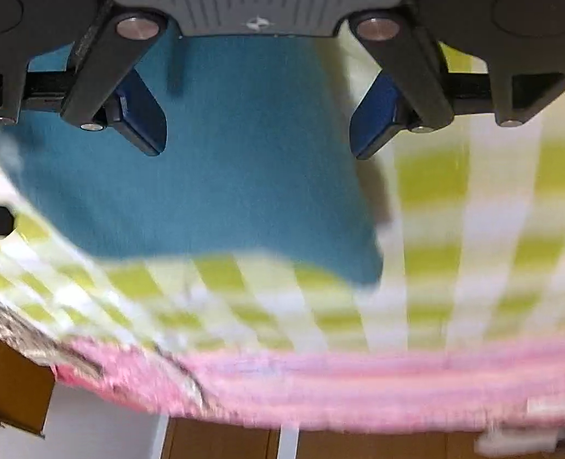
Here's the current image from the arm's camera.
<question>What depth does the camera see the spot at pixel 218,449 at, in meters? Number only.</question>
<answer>2.619</answer>
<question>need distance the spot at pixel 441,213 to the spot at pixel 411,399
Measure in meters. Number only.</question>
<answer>0.629</answer>
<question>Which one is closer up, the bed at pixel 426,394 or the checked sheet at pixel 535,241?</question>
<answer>checked sheet</answer>
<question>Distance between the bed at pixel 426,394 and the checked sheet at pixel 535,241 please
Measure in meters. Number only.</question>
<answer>0.543</answer>
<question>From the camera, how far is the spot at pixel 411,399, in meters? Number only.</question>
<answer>0.795</answer>
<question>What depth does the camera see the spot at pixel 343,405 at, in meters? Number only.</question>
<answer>0.867</answer>
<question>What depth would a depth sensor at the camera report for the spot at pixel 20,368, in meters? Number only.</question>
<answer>1.284</answer>
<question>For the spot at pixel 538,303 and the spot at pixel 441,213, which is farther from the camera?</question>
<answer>spot at pixel 538,303</answer>
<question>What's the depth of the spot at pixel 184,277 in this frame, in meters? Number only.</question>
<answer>0.450</answer>
